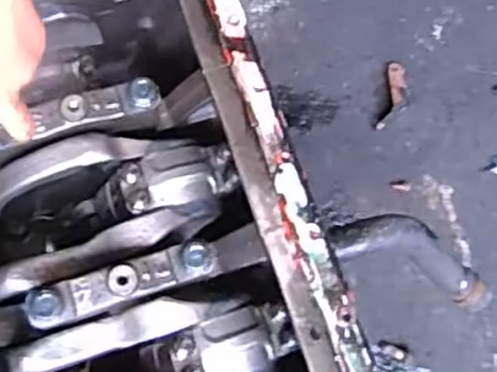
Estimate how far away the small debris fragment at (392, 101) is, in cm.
119.4
